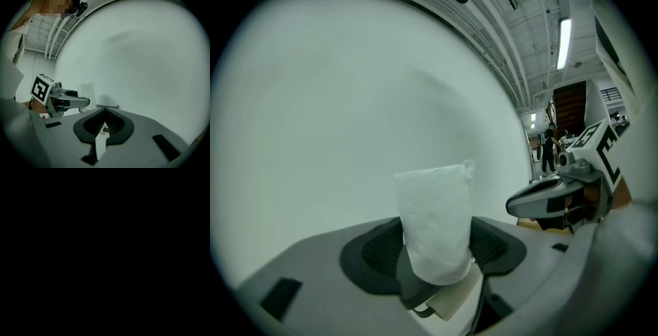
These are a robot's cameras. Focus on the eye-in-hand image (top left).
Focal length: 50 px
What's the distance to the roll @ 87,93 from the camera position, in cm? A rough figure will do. 15 centimeters
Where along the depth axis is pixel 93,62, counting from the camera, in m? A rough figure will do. 0.28 meters
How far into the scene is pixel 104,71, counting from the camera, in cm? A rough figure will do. 24 centimeters
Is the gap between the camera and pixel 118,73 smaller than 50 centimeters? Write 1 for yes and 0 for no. 1
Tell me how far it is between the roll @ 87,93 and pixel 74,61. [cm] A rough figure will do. 42 centimeters
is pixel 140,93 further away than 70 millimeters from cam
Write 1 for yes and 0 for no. 1
